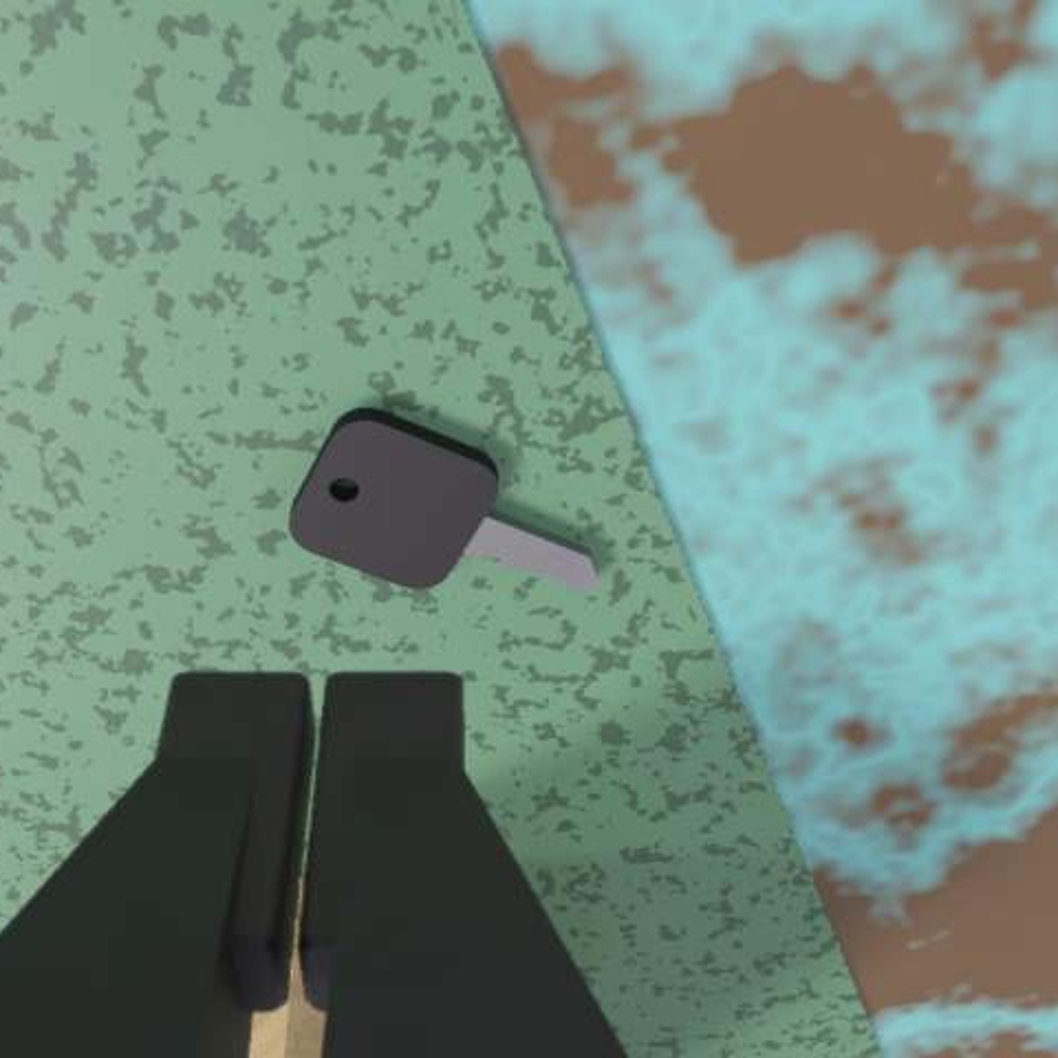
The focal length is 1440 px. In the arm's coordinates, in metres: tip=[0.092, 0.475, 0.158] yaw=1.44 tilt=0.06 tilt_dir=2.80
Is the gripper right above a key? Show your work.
Key: at (417, 508)
Spot straight below the gripper: (378, 144)
Error right in the picture ≈ 0.003 m
Error up in the picture ≈ -0.049 m
Picture right, in the arm's axes = (cos(yaw), sin(yaw)) = (cos(1.44), sin(1.44)) = (0.130, 0.991)
Picture up, in the arm's axes = (-sin(yaw), cos(yaw)) = (-0.991, 0.130)
Move = error right · picture right + error up · picture up = 0.003 · (0.130, 0.991) + (-0.049) · (-0.991, 0.130) = (0.049, -0.003) m
Goal = tip + move = (0.092, 0.475) + (0.049, -0.003) = (0.141, 0.472) m
Length of the move = √(0.049² + (-0.003)²) = 0.049 m
Lined up (within 0.02 m)? 0.049 ≥ 0.02, so no
